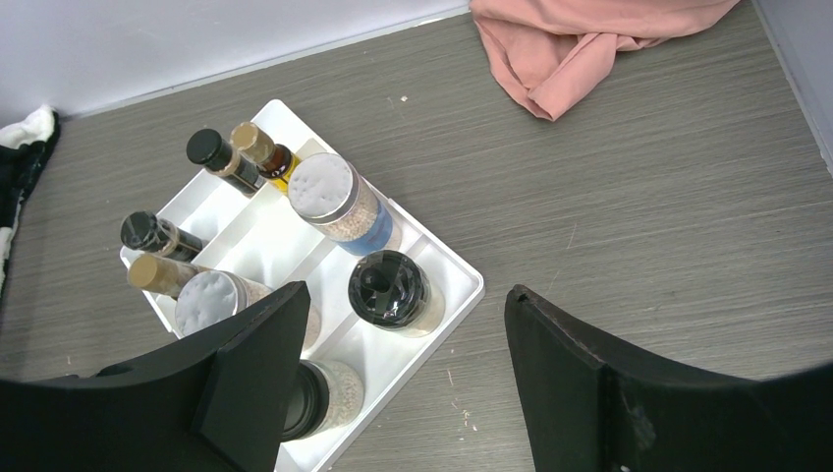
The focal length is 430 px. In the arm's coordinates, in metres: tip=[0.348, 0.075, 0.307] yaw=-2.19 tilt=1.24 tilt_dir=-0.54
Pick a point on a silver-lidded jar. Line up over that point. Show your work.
Silver-lidded jar: pixel (334, 201)
Going straight down, the gripper lands at: (479, 359)
Offset right in the image ≈ -0.090 m
Offset up in the image ≈ 0.109 m
Image right, in the arm's axes = (cos(yaw), sin(yaw)) = (cos(-2.19), sin(-2.19)) = (-0.580, -0.814)
Image up, in the arm's axes = (-sin(yaw), cos(yaw)) = (0.814, -0.580)
Move = offset right · image right + offset up · image up = -0.090 · (-0.580, -0.814) + 0.109 · (0.814, -0.580) = (0.141, 0.010) m
Goal = tip + move = (0.348, 0.075) + (0.141, 0.010) = (0.489, 0.085) m
Length of the move = √(0.141² + 0.010²) = 0.141 m
Lined up already (within 0.02 m)? 0.141 ≥ 0.02, so no
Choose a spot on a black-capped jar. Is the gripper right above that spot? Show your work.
Black-capped jar: pixel (397, 300)
Going straight down, the gripper lands at: (479, 359)
Offset right in the image ≈ -0.051 m
Offset up in the image ≈ 0.037 m
Image right, in the arm's axes = (cos(yaw), sin(yaw)) = (cos(-2.19), sin(-2.19)) = (-0.580, -0.814)
Image up, in the arm's axes = (-sin(yaw), cos(yaw)) = (0.814, -0.580)
Move = offset right · image right + offset up · image up = -0.051 · (-0.580, -0.814) + 0.037 · (0.814, -0.580) = (0.060, 0.020) m
Goal = tip + move = (0.348, 0.075) + (0.060, 0.020) = (0.408, 0.095) m
Length of the move = √(0.060² + 0.020²) = 0.063 m
Lined up (within 0.02 m)? 0.063 ≥ 0.02, so no
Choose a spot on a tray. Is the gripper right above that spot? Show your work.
Tray: pixel (235, 221)
Going straight down, the gripper lands at: (479, 359)
Offset right in the image ≈ -0.271 m
Offset up in the image ≈ 0.159 m
Image right, in the arm's axes = (cos(yaw), sin(yaw)) = (cos(-2.19), sin(-2.19)) = (-0.580, -0.814)
Image up, in the arm's axes = (-sin(yaw), cos(yaw)) = (0.814, -0.580)
Move = offset right · image right + offset up · image up = -0.271 · (-0.580, -0.814) + 0.159 · (0.814, -0.580) = (0.287, 0.128) m
Goal = tip + move = (0.348, 0.075) + (0.287, 0.128) = (0.635, 0.203) m
Length of the move = √(0.287² + 0.128²) = 0.314 m
Lined up (within 0.02 m)? 0.314 ≥ 0.02, so no
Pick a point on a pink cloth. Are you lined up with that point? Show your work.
Pink cloth: pixel (553, 39)
Going straight down, the gripper lands at: (479, 359)
Offset right in the image ≈ 0.106 m
Offset up in the image ≈ 0.334 m
Image right, in the arm's axes = (cos(yaw), sin(yaw)) = (cos(-2.19), sin(-2.19)) = (-0.580, -0.814)
Image up, in the arm's axes = (-sin(yaw), cos(yaw)) = (0.814, -0.580)
Move = offset right · image right + offset up · image up = 0.106 · (-0.580, -0.814) + 0.334 · (0.814, -0.580) = (0.210, -0.280) m
Goal = tip + move = (0.348, 0.075) + (0.210, -0.280) = (0.558, -0.205) m
Length of the move = √(0.210² + (-0.280)²) = 0.350 m
Lined up (within 0.02 m)? 0.350 ≥ 0.02, so no
